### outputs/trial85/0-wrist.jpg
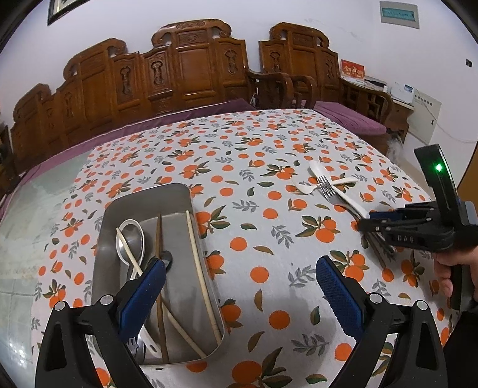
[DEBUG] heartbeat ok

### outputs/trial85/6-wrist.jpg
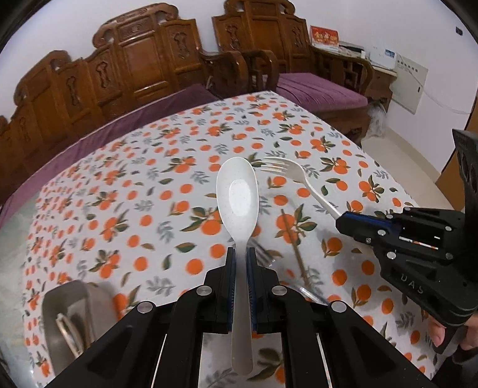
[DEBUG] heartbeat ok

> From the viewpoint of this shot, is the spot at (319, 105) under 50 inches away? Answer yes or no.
Yes
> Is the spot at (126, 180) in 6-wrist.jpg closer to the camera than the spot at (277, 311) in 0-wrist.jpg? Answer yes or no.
No
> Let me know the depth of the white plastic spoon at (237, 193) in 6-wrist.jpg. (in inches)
6.3 inches
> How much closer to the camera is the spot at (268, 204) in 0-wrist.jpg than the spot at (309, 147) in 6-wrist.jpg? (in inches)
2.6 inches
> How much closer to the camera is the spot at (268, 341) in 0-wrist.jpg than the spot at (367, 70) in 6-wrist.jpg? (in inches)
22.8 inches
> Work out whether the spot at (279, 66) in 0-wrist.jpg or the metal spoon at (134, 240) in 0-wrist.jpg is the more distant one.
The spot at (279, 66) in 0-wrist.jpg
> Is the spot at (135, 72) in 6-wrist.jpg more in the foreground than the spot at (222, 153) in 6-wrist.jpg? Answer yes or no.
No
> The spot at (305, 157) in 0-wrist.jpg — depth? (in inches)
15.3 inches
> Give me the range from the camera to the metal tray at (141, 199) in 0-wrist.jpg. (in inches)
9.4 inches
